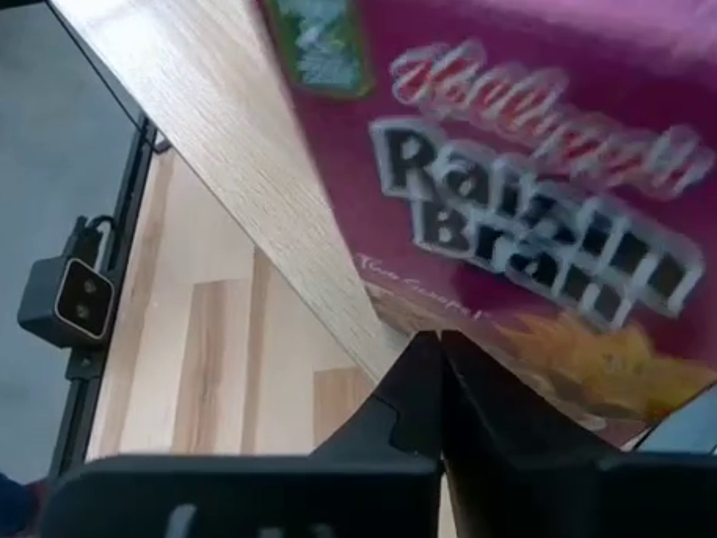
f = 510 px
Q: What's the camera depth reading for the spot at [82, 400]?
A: about 13.1 in
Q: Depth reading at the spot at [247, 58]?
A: about 10.0 in
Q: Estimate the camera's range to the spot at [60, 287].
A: about 12.4 in
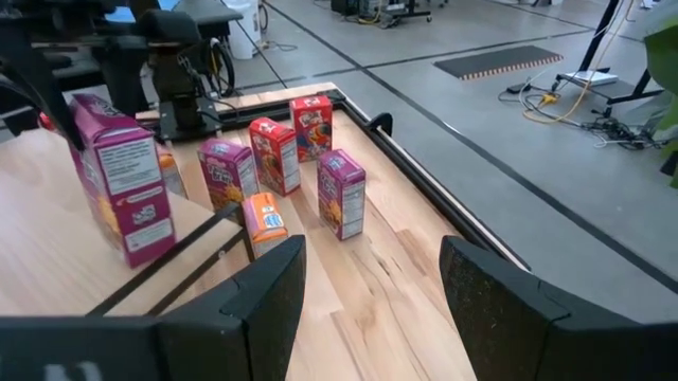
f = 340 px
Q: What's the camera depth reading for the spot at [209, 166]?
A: about 21.0 in
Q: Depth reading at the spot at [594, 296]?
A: about 57.9 in
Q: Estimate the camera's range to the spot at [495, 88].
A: about 124.5 in
